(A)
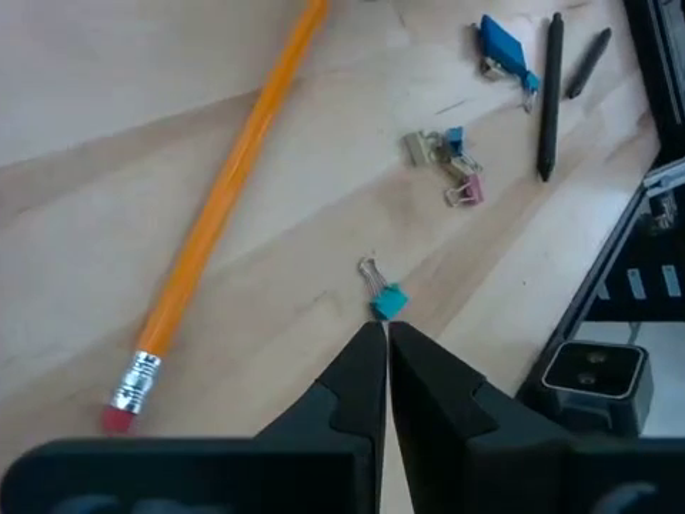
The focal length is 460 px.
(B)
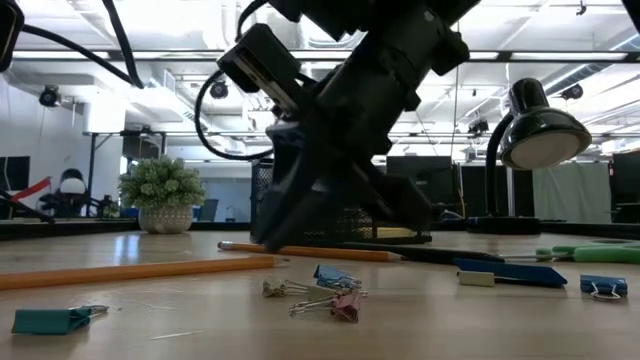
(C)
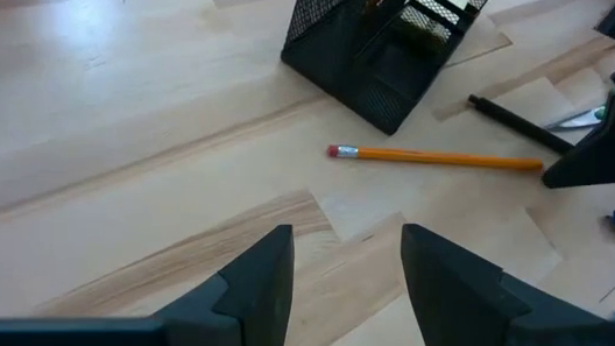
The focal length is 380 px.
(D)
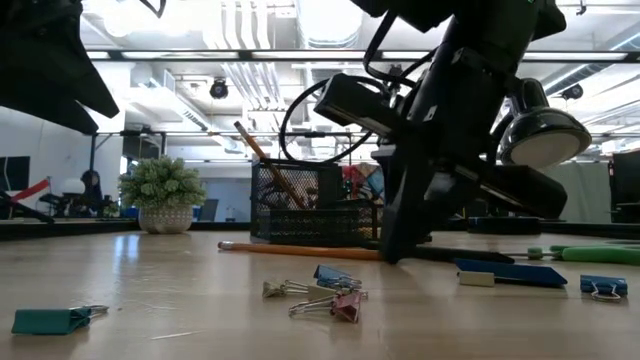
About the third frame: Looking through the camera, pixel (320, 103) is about 28 cm away.
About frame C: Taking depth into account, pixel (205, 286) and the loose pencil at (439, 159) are 24 cm apart.
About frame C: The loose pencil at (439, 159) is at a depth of 27 cm.
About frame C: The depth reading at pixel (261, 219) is 22 cm.
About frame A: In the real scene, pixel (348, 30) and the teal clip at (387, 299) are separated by 11 cm, point to point.
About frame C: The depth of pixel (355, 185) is 25 cm.
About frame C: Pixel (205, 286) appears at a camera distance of 7 cm.
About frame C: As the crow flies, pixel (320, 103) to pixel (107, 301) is 18 cm.
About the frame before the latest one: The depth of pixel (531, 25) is 40 cm.
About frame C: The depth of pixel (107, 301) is 18 cm.
